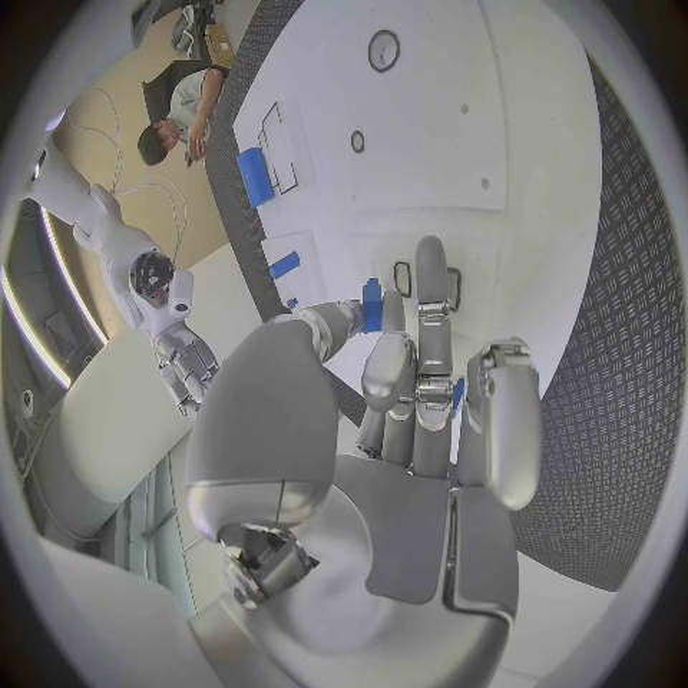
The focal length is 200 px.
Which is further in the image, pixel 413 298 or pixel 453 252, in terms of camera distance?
pixel 413 298

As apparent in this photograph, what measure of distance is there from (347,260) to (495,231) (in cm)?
11.8

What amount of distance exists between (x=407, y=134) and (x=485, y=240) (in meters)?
0.059

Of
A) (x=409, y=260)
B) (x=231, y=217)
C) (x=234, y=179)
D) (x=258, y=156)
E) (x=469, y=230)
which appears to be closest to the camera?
(x=469, y=230)

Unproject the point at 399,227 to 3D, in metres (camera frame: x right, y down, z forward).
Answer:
(0.033, -0.061, 0.112)

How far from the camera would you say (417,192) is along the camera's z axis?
0.090 meters

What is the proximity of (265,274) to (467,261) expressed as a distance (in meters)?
0.369

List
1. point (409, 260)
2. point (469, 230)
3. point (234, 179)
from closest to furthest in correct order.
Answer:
point (469, 230)
point (409, 260)
point (234, 179)

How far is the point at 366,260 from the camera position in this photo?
0.486ft

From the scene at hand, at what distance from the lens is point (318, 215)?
0.540 ft

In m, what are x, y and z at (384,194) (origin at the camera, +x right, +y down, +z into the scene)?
(0.023, -0.076, 0.106)

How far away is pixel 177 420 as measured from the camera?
3.418 feet

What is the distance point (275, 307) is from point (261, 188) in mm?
248

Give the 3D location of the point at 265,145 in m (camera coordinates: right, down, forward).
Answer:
(-0.084, -0.168, 0.152)

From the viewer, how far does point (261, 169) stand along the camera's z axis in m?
0.175

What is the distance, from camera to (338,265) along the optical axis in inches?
7.01

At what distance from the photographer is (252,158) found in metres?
0.165

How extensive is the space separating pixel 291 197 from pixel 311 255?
58mm

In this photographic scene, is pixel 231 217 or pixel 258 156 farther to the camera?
pixel 231 217

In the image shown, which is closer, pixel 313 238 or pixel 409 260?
pixel 409 260

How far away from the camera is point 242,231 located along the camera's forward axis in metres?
0.357

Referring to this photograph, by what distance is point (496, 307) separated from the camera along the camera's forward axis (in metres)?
0.089

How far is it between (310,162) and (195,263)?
143.0cm
